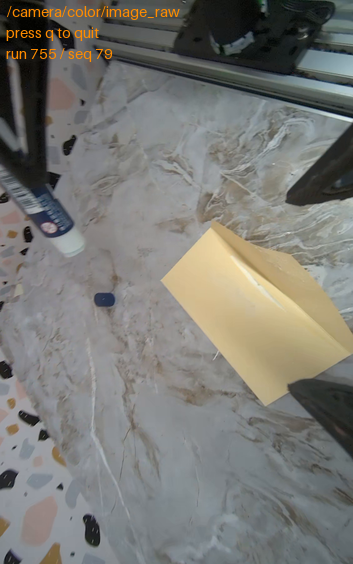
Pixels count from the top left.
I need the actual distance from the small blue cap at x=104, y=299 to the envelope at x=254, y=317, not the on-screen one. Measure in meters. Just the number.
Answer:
0.237
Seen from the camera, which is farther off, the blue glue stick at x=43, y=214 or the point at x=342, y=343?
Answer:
point at x=342, y=343
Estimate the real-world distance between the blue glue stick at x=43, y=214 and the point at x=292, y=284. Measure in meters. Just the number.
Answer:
0.243
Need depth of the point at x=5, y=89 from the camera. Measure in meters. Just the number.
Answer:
0.135
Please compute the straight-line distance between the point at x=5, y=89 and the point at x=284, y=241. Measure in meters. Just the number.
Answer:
0.260
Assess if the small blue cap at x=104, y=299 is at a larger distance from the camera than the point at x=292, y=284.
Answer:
yep
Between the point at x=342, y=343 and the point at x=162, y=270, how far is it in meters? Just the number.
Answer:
0.238
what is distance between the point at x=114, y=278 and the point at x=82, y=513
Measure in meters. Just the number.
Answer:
0.457
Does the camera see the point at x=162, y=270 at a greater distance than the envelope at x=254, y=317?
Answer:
yep
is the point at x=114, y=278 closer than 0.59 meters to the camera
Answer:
yep
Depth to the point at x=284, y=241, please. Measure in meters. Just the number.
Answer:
0.257
